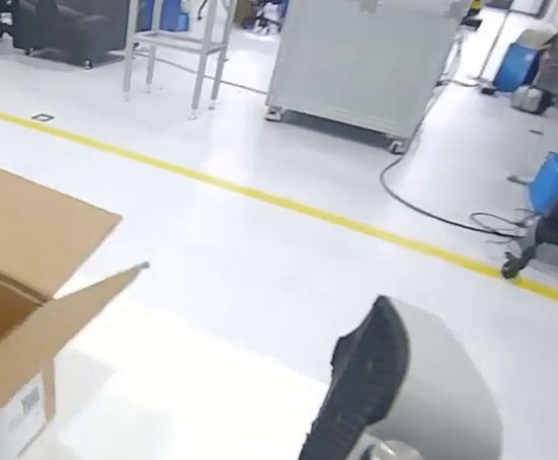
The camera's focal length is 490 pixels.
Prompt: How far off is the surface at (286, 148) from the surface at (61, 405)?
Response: roughly 289.2 centimeters

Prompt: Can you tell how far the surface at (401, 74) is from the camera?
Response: Its depth is about 347.4 centimeters.

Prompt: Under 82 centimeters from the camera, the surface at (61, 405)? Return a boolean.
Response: True

